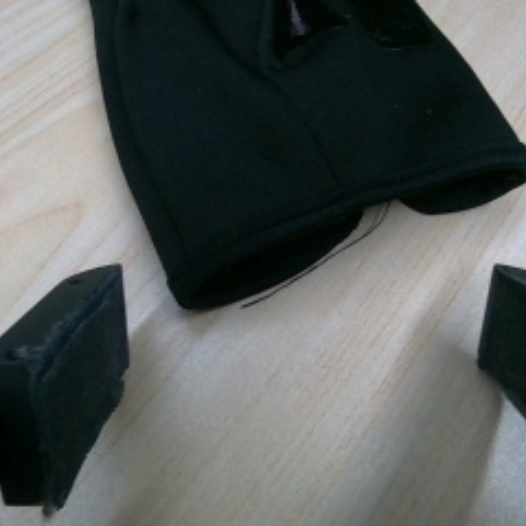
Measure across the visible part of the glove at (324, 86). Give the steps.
True size ≈ 8.9 cm
Edge pixels: (124, 167), (443, 39)
Apparent size = sqrt((443 - 124)^2 + (167 - 39)^2) = 344 px
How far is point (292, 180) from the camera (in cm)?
9.7
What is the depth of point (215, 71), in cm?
11.7
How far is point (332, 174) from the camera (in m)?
0.105
